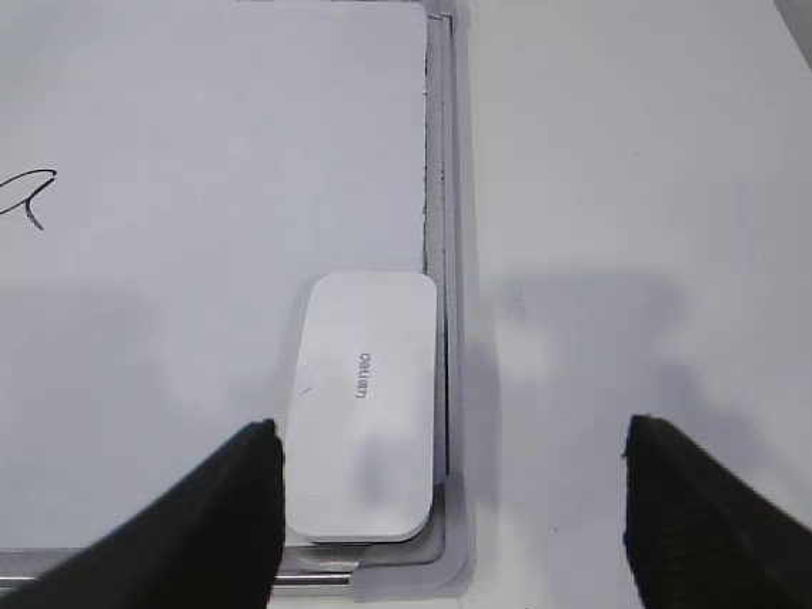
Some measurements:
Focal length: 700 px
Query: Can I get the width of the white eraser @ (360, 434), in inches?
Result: roughly 2.3 in
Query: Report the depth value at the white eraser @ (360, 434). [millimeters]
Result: About 286 mm.
